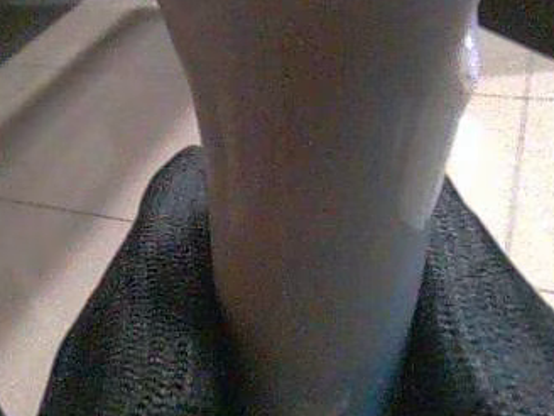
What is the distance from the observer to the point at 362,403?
6.8 cm

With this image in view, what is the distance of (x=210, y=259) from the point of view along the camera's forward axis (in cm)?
6.8

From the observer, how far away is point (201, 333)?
0.212 feet

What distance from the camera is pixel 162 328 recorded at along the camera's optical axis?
2.46 inches

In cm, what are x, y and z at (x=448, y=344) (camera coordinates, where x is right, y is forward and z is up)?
(1.5, 6.4, -1.2)

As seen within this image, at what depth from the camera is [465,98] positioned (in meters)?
0.060

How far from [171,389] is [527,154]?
4.131ft

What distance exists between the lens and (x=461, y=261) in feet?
0.232

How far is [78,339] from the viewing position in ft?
0.213

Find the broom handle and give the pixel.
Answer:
(338,66)

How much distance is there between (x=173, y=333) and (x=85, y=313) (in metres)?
0.012

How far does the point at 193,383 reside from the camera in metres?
0.061

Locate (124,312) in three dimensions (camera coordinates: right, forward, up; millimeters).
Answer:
(-14, 64, -9)
